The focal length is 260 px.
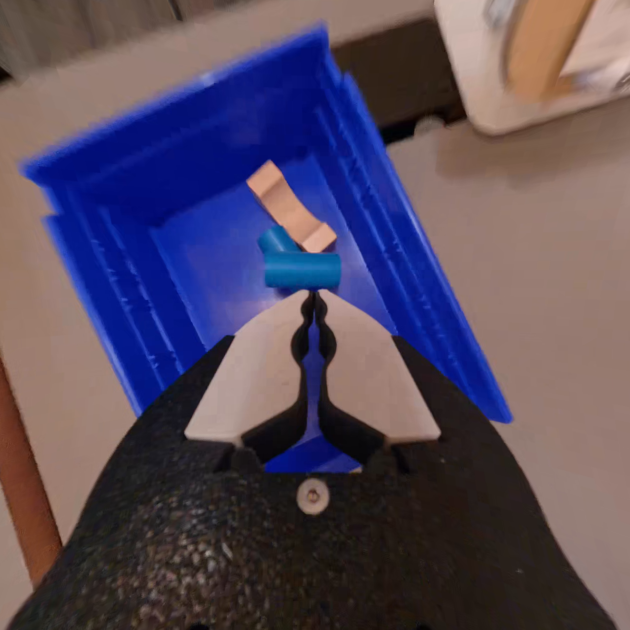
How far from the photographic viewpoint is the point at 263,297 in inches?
10.52

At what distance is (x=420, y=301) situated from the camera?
0.20 meters

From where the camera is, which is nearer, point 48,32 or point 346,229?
point 346,229

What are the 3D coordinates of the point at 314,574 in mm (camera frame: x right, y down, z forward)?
(0, 39, 40)

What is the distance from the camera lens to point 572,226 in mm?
272

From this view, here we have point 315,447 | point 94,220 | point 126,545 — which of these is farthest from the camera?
point 315,447

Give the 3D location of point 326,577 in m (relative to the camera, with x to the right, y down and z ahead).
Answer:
(0.002, 0.040, 0.040)

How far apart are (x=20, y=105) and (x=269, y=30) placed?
0.860 ft

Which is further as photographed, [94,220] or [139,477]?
[94,220]

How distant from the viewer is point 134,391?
16.7cm

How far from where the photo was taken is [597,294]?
0.890ft

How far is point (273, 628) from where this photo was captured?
0.118 feet

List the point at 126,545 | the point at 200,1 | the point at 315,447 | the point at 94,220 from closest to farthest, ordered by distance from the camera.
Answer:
the point at 126,545
the point at 94,220
the point at 315,447
the point at 200,1

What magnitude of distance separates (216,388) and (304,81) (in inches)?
8.78

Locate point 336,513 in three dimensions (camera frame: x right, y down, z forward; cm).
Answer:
(0.4, 3.5, 4.7)

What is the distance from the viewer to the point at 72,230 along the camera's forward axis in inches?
7.00

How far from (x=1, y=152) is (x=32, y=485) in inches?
13.18

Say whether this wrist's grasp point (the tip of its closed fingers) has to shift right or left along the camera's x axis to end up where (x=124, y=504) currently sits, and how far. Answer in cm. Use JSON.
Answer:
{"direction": "left", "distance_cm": 3.7}

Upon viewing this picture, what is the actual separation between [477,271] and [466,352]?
0.14 m

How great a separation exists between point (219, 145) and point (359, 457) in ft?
0.79

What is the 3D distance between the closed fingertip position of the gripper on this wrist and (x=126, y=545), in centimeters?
11.5

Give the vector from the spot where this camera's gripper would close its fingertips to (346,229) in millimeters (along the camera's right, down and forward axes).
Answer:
(32, -76, 124)

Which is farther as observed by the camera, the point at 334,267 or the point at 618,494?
the point at 618,494

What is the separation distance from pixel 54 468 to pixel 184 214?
0.939ft

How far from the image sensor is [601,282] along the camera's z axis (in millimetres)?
271

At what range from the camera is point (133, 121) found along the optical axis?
16.7 centimetres

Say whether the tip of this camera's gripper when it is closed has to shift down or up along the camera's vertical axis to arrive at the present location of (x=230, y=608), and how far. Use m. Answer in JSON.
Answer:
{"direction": "down", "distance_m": 0.052}
